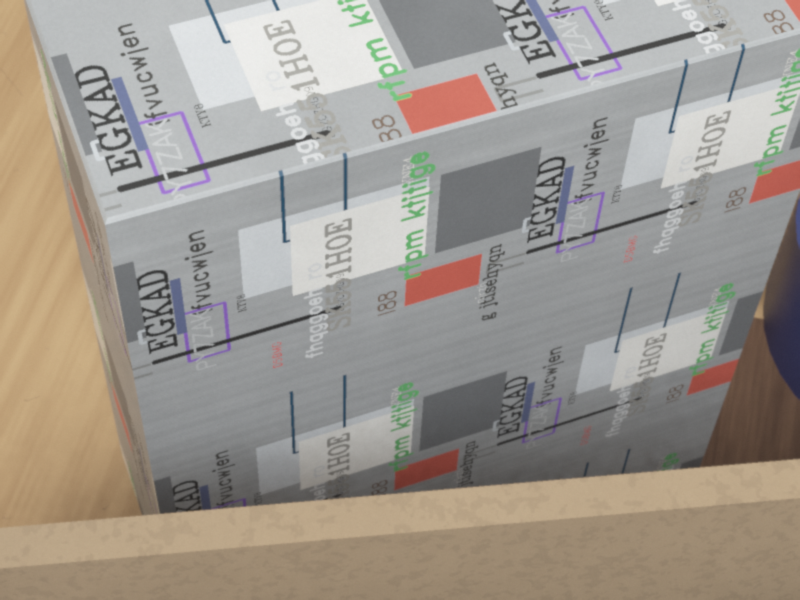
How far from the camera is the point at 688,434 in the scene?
0.486 m

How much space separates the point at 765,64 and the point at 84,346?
0.260m

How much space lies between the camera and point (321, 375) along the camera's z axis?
15.16 inches

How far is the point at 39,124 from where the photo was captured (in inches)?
22.93

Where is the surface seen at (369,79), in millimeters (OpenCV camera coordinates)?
(-6, -44, 335)

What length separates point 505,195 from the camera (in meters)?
0.354

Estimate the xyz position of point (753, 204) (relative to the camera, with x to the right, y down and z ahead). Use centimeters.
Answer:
(8.3, -2.2, 39.5)

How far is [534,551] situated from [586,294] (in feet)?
0.311

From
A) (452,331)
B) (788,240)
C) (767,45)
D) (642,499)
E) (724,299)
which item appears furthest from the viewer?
(788,240)

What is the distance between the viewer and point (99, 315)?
414mm

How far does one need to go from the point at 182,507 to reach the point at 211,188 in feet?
0.388

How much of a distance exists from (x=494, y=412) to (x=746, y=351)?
137 mm

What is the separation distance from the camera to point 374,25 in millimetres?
343

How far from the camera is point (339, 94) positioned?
1.090 ft

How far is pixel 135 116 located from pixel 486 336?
110 millimetres

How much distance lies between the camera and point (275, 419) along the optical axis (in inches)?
15.48

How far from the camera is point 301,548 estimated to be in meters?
0.309

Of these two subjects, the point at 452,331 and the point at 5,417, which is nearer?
the point at 452,331

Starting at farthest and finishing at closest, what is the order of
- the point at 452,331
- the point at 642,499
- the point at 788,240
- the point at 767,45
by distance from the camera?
the point at 788,240
the point at 452,331
the point at 767,45
the point at 642,499

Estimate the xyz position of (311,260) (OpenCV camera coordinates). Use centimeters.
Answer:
(-1.8, -0.8, 34.7)

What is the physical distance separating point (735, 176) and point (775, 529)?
92 mm

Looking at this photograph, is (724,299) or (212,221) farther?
(724,299)
